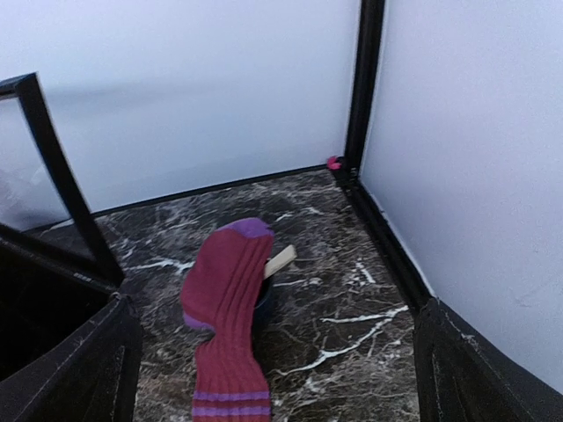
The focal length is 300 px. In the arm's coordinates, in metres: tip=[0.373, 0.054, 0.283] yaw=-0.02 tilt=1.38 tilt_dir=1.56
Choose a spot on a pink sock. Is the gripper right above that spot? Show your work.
Pink sock: pixel (223, 281)
Where the gripper would land: (279, 415)
Gap right in the image: about -0.055 m
Gap up in the image: about 0.119 m
Image right, in the arm's axes = (cos(yaw), sin(yaw)) = (cos(-0.02), sin(-0.02)) = (1.000, -0.020)
Image up, in the arm's axes = (-sin(yaw), cos(yaw)) = (0.020, 1.000)
Move = gap right * image right + gap up * image up = -0.055 * (1.000, -0.020) + 0.119 * (0.020, 1.000) = (-0.053, 0.120) m
New position = tip + move = (0.373, 0.054) + (-0.053, 0.120) = (0.320, 0.174) m
Length of the move = sqrt((-0.053)^2 + 0.120^2) = 0.131 m
Lined up (within 0.02 m)? 0.131 >= 0.02, so no
